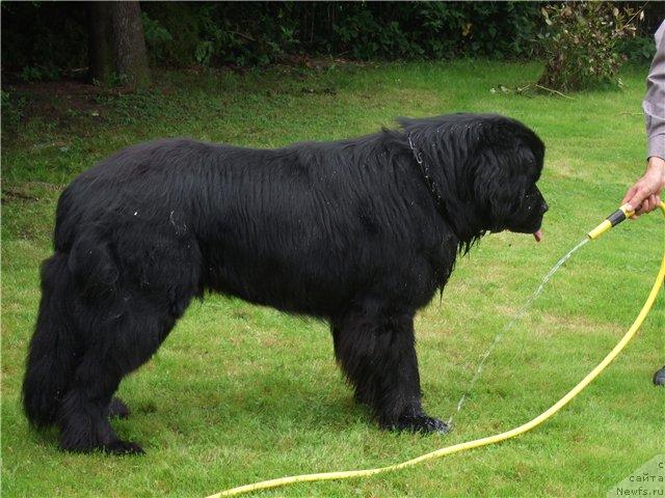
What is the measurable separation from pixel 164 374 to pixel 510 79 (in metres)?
11.7

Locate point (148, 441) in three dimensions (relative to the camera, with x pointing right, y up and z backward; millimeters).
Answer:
(-953, -996, -4703)

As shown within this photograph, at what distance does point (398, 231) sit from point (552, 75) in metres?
11.5

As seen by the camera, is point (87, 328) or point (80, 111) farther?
point (80, 111)

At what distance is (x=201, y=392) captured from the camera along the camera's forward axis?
538cm

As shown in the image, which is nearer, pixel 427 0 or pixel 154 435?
pixel 154 435

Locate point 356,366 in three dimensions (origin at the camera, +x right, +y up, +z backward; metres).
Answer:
(0.13, -0.63, -4.86)

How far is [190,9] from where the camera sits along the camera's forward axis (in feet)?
47.4

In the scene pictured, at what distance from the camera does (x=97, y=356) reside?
14.5ft

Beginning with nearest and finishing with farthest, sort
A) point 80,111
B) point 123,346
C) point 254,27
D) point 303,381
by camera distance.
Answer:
point 123,346, point 303,381, point 80,111, point 254,27

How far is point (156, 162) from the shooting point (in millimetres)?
4562

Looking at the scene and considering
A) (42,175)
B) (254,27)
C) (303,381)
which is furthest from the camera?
(254,27)

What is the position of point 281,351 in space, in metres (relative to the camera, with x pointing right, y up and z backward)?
(-0.34, -0.68, -6.08)

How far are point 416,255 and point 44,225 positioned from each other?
15.5 feet

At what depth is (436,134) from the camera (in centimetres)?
486

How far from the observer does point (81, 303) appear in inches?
174

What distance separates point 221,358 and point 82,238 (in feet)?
5.99

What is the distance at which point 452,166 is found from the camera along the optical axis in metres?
4.79

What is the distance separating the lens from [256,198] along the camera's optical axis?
4.60 meters

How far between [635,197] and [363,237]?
1469 mm

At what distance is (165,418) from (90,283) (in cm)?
103

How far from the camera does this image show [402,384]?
4.90m

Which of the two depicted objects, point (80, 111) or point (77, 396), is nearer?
point (77, 396)
